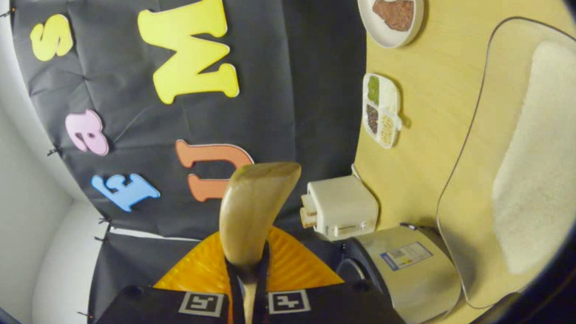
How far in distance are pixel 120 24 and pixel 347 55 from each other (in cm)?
71.8

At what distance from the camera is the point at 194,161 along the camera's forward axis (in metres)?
0.832

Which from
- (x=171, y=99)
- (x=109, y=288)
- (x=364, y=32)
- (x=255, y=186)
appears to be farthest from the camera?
(x=109, y=288)

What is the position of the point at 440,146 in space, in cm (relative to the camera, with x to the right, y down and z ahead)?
(27.4, -1.9, 35.9)

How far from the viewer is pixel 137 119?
719 millimetres

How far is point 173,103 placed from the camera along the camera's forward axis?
2.274 ft

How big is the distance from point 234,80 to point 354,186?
0.487 meters

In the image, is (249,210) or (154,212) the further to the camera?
(154,212)

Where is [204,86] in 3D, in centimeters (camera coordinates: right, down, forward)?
(-25.2, -26.0, 66.0)

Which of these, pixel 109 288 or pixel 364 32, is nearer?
pixel 364 32

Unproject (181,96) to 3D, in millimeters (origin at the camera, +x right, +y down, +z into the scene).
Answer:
(-338, -235, 678)

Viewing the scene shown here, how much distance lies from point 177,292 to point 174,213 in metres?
1.060

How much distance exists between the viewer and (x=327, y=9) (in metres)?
0.522

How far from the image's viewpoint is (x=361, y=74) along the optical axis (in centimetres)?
64.6

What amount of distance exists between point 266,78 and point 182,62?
26.7 centimetres

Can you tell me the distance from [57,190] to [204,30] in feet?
7.494

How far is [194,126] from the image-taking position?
2.442ft

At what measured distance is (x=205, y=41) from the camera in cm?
56.8

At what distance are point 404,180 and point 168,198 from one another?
90.4cm

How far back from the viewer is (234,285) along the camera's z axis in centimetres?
7.9

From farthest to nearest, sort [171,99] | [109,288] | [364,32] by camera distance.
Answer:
[109,288] > [171,99] > [364,32]

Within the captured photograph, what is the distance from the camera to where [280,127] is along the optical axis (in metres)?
0.745

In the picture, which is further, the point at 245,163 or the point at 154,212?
the point at 154,212
